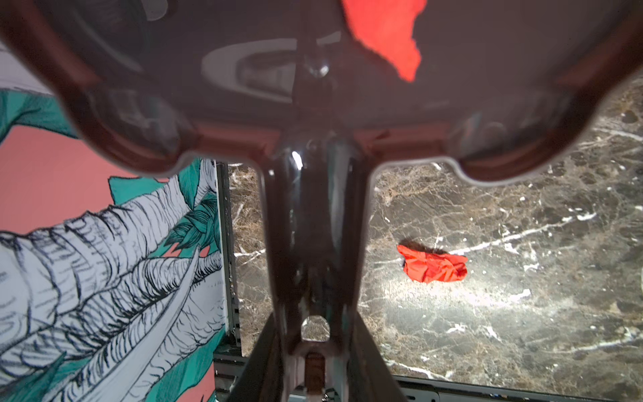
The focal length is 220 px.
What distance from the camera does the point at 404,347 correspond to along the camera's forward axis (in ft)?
1.247

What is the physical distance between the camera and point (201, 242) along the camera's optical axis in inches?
17.42

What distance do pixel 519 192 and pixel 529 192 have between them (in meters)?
0.012

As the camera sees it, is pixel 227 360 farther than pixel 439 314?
Yes

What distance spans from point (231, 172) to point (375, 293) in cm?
33.2

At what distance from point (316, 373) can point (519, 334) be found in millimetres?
439

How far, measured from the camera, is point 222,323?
0.496m

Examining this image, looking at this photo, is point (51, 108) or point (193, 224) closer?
point (51, 108)

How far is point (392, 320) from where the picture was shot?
38.2 centimetres

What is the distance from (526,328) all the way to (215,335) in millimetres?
549

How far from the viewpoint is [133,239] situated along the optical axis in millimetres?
311

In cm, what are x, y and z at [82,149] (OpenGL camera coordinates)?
(-26.8, 4.8, -25.9)

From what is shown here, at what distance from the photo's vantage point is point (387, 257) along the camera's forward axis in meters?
0.378

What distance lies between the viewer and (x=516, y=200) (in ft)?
1.087

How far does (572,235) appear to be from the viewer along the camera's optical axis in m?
0.319

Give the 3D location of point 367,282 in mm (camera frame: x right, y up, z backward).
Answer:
(91, -142, -387)

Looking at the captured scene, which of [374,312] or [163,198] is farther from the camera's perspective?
[374,312]
